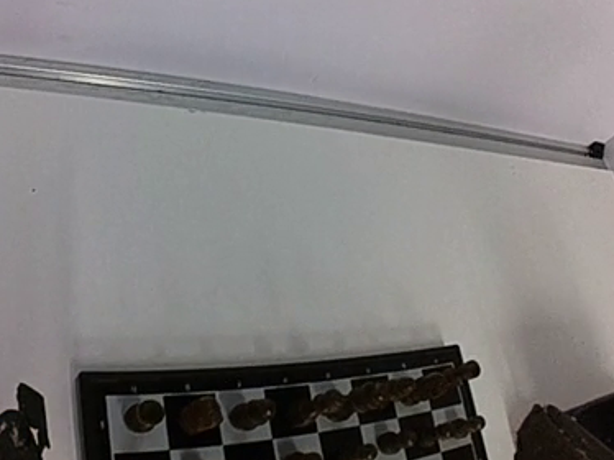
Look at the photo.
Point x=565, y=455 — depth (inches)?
About 3.2 inches

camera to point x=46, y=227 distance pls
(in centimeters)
About 32.8 centimeters

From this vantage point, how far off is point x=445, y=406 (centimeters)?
About 39.4 centimeters

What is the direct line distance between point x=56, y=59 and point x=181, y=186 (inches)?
About 6.0 inches

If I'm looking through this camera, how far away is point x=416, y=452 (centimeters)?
About 36.3 centimeters

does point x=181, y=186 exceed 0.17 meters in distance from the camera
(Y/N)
Y

